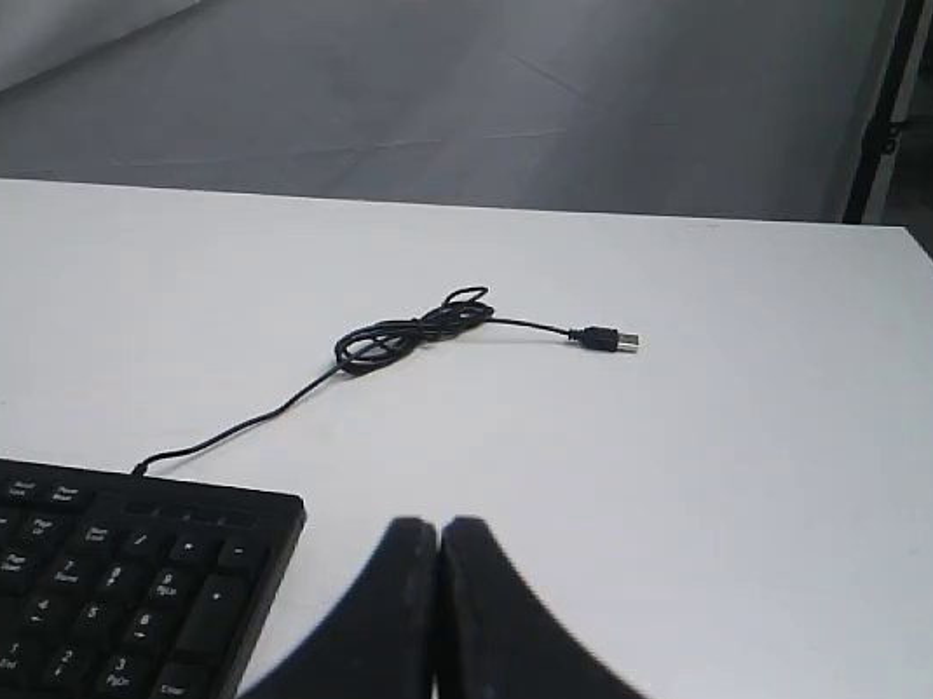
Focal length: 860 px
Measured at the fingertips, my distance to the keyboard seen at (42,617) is 21 cm.
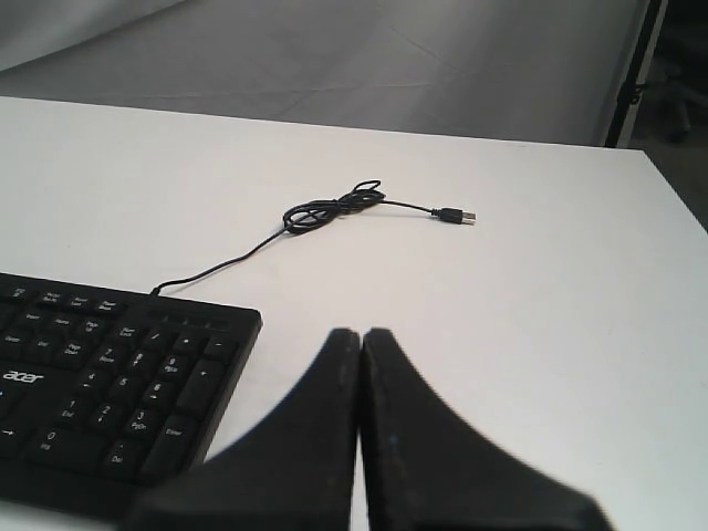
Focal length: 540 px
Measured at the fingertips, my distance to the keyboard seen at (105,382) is 21 cm.
